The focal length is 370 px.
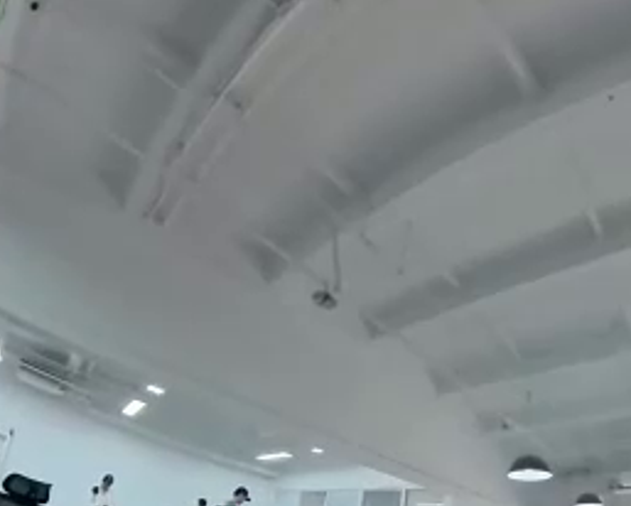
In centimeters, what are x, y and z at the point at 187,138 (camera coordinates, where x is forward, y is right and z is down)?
(257.0, -82.8, -76.2)

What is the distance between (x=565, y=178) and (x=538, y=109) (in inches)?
25.54

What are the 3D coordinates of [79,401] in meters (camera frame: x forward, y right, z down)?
(5.178, -3.733, 1.966)

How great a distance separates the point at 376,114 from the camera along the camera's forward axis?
95.67 inches

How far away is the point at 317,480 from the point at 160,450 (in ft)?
8.491

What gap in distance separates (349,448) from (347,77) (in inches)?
127.00

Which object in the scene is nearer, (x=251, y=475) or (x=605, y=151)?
(x=605, y=151)

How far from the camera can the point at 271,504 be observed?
16.460 ft

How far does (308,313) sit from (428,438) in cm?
224.8

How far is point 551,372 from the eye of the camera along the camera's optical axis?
345.4 centimetres

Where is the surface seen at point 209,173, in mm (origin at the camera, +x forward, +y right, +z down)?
(2984, -790, -615)

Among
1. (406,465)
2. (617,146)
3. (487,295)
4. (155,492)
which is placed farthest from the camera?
(155,492)

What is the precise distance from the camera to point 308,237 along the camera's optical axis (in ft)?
10.584

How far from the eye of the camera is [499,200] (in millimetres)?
2641

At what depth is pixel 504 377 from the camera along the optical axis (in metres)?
3.824

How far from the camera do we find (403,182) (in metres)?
2.585

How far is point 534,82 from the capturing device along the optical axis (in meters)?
1.959

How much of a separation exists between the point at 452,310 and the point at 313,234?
4.774ft

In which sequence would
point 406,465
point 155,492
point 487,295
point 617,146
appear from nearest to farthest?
1. point 617,146
2. point 487,295
3. point 406,465
4. point 155,492

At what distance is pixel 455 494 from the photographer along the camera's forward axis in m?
4.060

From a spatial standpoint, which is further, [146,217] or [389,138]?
[146,217]

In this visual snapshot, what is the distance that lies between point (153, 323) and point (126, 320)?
0.206 meters
